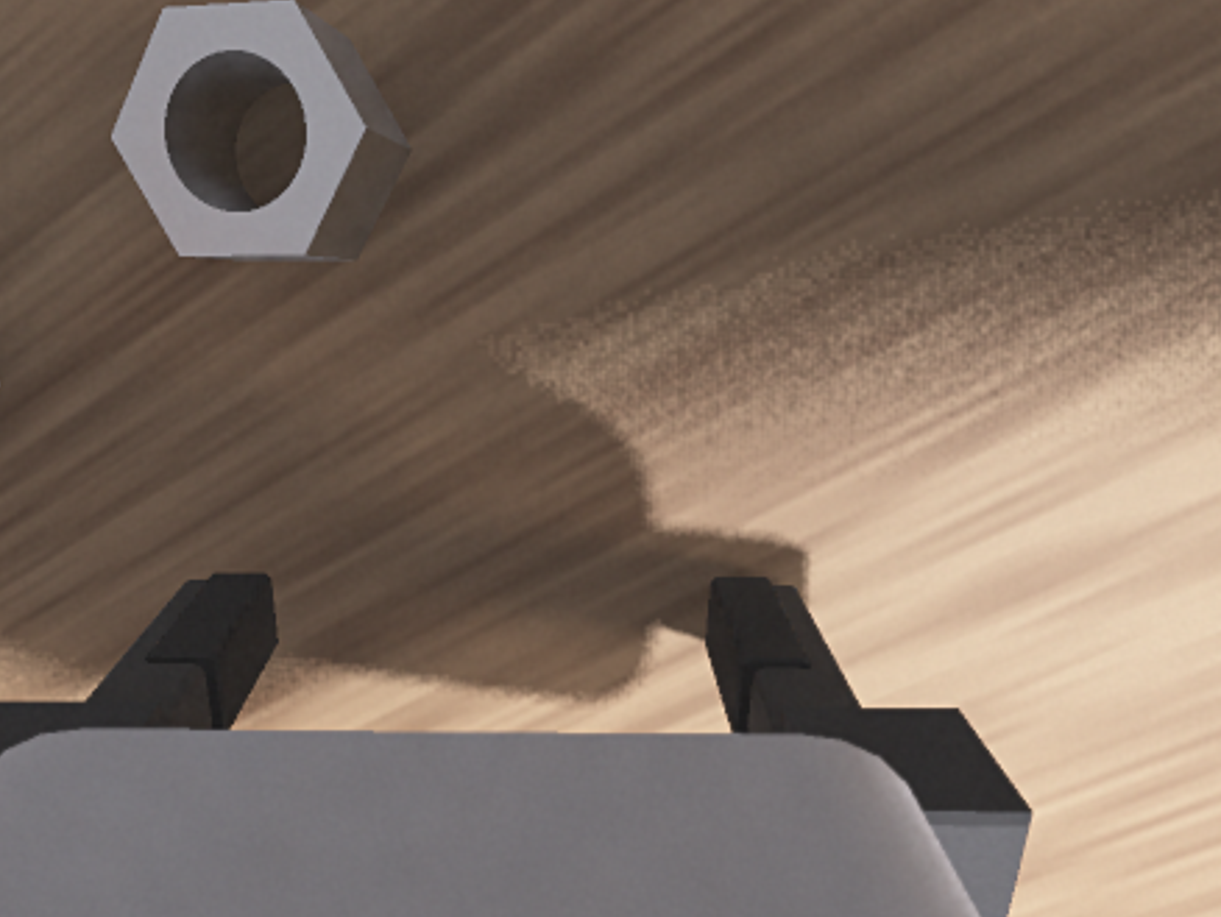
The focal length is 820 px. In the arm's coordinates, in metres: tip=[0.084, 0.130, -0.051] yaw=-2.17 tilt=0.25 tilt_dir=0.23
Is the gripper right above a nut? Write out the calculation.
Nut: at (207, 115)
Going straight down, the gripper lands at: (507, 589)
Gap right in the image ≈ -0.051 m
Gap up in the image ≈ 0.085 m
Image right, in the arm's axes = (cos(yaw), sin(yaw)) = (cos(-2.17), sin(-2.17)) = (-0.564, -0.826)
Image up, in the arm's axes = (-sin(yaw), cos(yaw)) = (0.826, -0.564)
Move = gap right · image right + gap up · image up = -0.051 · (-0.564, -0.826) + 0.085 · (0.826, -0.564) = (0.099, -0.006) m
Goal = tip + move = (0.084, 0.130) + (0.099, -0.006) = (0.183, 0.124) m
Length of the move = √(0.099² + (-0.006)²) = 0.099 m
Lined up (within 0.02 m)? 0.099 ≥ 0.02, so no
